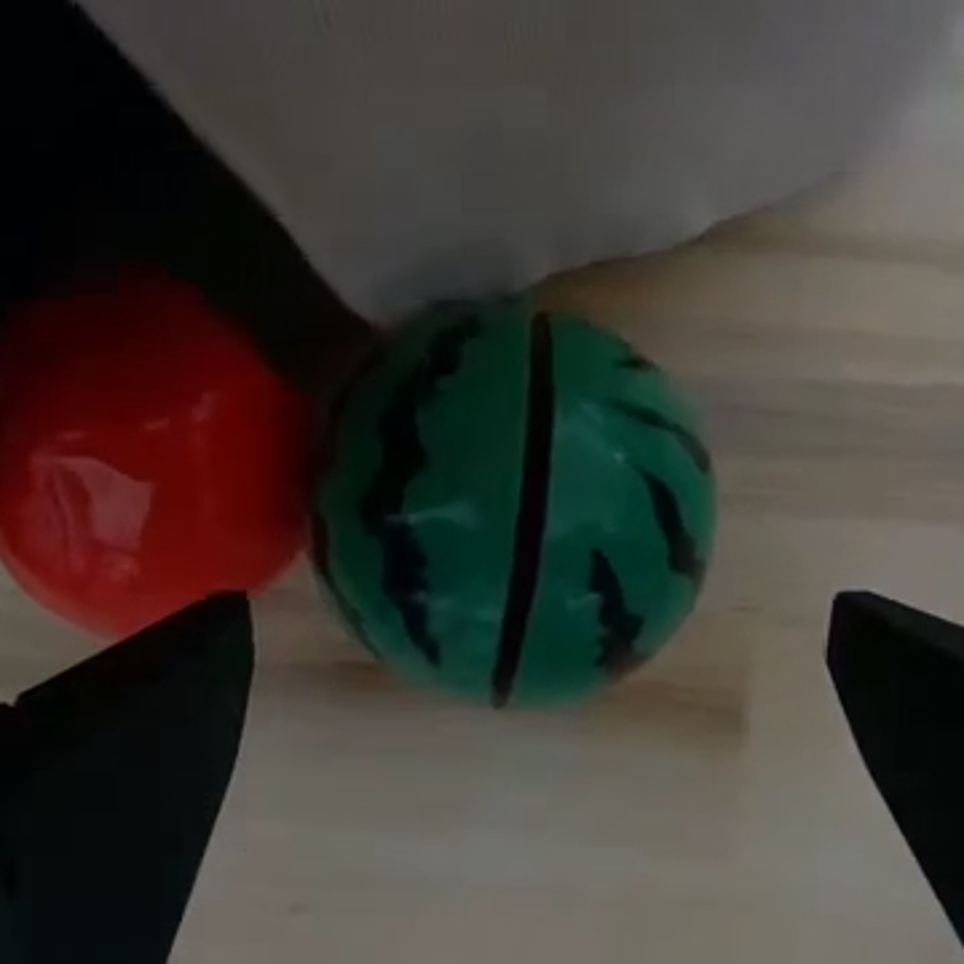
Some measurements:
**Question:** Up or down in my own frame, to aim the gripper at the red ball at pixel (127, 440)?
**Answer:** Up.

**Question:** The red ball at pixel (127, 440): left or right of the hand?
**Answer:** Left.

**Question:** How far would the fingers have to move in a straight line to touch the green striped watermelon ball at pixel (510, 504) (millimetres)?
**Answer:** 19 millimetres.

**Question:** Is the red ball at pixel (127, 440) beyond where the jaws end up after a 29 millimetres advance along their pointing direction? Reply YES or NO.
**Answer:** NO.

